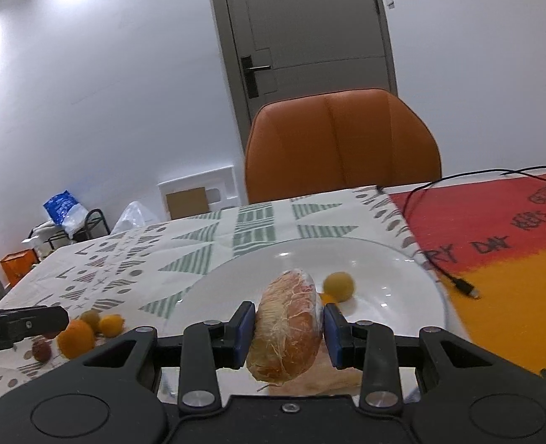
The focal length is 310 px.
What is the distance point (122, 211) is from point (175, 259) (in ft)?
5.526

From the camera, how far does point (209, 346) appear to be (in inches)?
3.14

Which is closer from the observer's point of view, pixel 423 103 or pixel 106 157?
pixel 423 103

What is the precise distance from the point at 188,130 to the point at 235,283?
1.560 m

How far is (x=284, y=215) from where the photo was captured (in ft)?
1.522

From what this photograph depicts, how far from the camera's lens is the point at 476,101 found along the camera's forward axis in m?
0.842

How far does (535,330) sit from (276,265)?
249 mm

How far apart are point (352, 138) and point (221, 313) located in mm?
621

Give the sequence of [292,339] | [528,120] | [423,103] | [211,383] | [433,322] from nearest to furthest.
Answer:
[211,383]
[292,339]
[433,322]
[528,120]
[423,103]

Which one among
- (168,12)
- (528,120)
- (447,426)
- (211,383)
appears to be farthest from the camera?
(168,12)

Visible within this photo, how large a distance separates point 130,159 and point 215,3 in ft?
3.386

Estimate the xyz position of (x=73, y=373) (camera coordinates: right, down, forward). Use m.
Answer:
(-0.048, 0.035, 0.056)

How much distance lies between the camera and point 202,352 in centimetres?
7.6

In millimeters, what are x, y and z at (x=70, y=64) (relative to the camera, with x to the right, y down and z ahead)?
(-1297, -1001, 1484)

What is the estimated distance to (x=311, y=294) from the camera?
0.136 meters

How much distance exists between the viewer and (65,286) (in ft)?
1.326

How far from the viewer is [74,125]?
1.644 metres

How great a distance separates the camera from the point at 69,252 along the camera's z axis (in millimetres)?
541

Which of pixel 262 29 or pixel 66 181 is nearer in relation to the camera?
pixel 262 29

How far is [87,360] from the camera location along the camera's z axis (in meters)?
0.067

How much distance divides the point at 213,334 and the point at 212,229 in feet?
1.256

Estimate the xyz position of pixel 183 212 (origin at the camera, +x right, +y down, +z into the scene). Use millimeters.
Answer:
(-526, -58, 1796)

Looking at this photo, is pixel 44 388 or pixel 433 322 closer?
pixel 44 388
